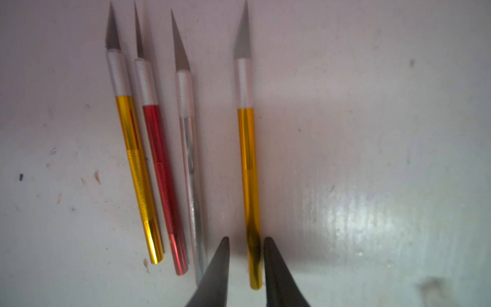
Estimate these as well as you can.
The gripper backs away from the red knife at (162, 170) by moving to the right.
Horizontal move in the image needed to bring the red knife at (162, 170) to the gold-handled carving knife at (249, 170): right.
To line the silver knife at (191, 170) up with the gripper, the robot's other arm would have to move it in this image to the right.
